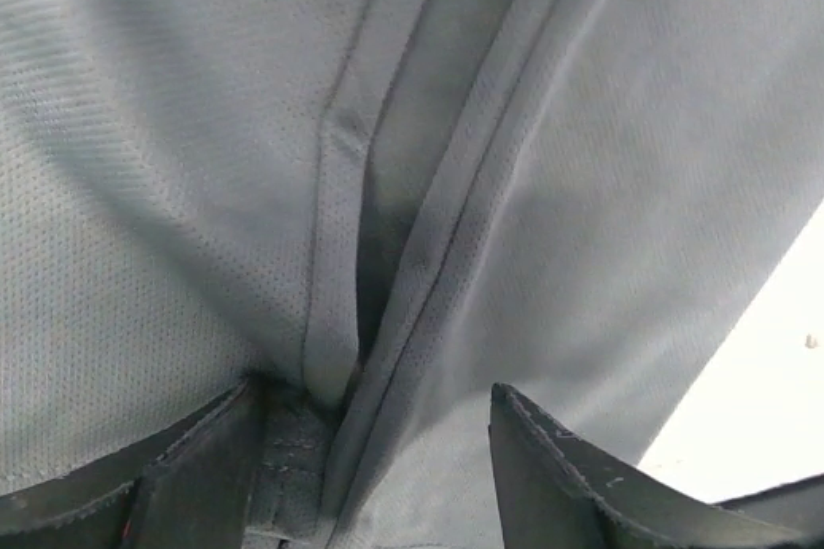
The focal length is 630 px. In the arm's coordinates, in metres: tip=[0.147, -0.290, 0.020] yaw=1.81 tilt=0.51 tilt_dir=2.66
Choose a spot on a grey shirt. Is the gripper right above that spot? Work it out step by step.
Grey shirt: pixel (131, 174)
Going straight down, the gripper lands at: (368, 385)
Error right in the image: about -0.045 m
Error up in the image: about 0.055 m
Image right, in the arm's axes = (cos(yaw), sin(yaw)) = (cos(1.81), sin(1.81)) = (-0.237, 0.972)
Image up, in the arm's axes = (-sin(yaw), cos(yaw)) = (-0.972, -0.237)
Move = error right * image right + error up * image up = -0.045 * (-0.237, 0.972) + 0.055 * (-0.972, -0.237) = (-0.043, -0.057) m
Goal = tip + move = (0.147, -0.290) + (-0.043, -0.057) = (0.104, -0.347) m
Length of the move = sqrt((-0.043)^2 + (-0.057)^2) = 0.071 m
Lined up (within 0.02 m)? 0.071 >= 0.02, so no
